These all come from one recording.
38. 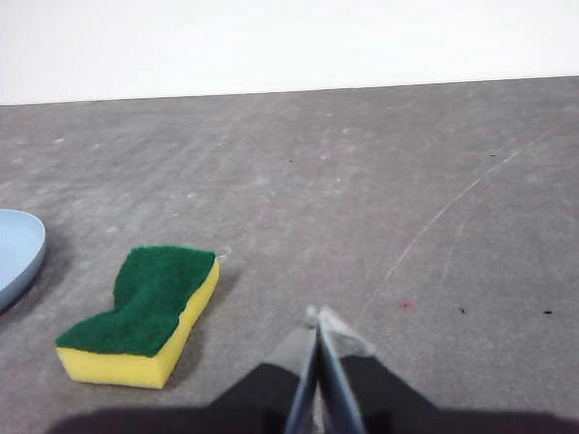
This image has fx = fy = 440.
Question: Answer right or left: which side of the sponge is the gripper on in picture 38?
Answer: right

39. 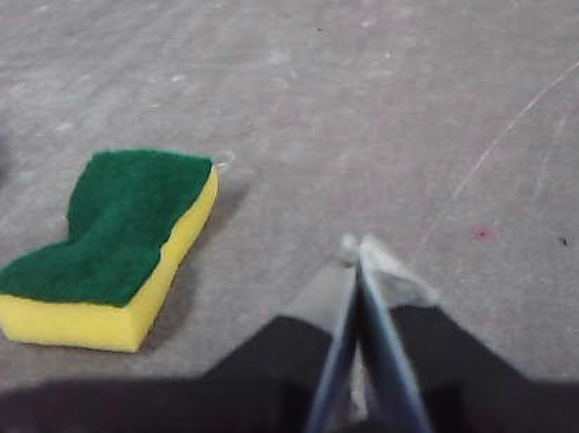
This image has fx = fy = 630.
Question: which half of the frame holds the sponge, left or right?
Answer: left

